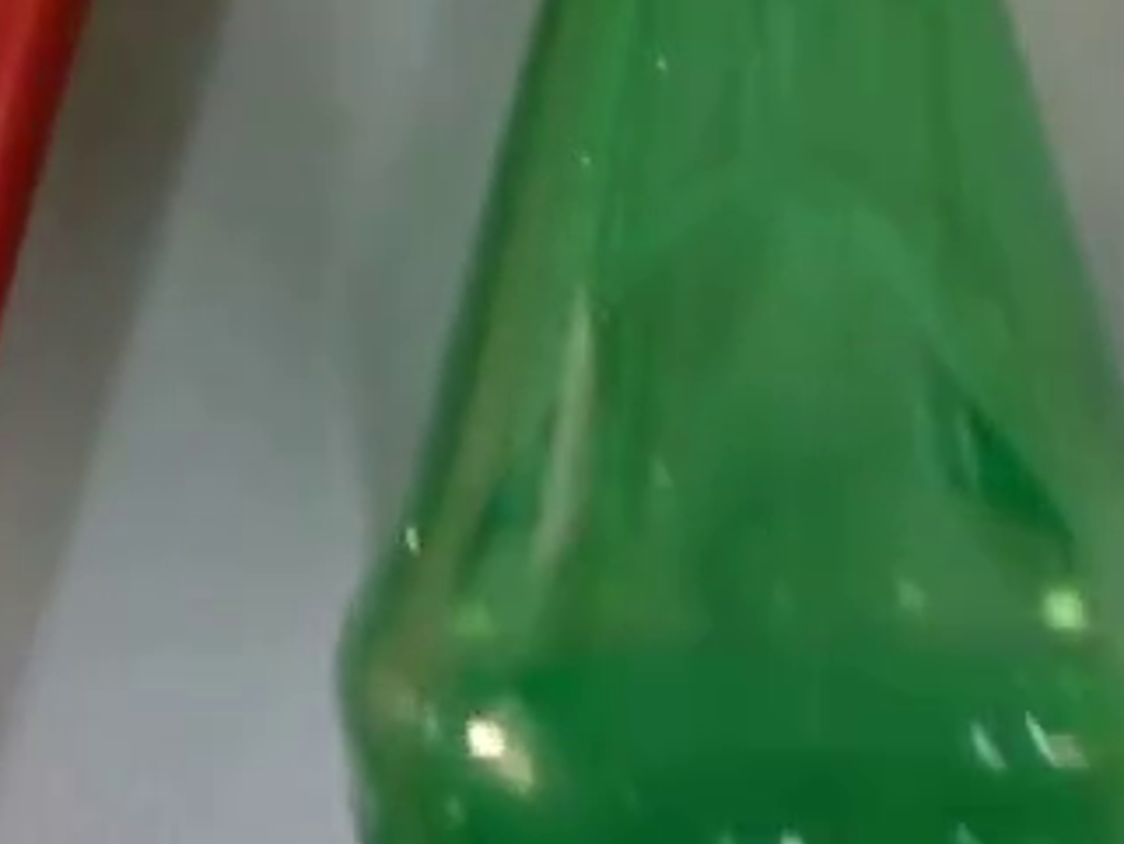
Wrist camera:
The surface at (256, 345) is 0 mm above the table.
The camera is 181 mm above the table.
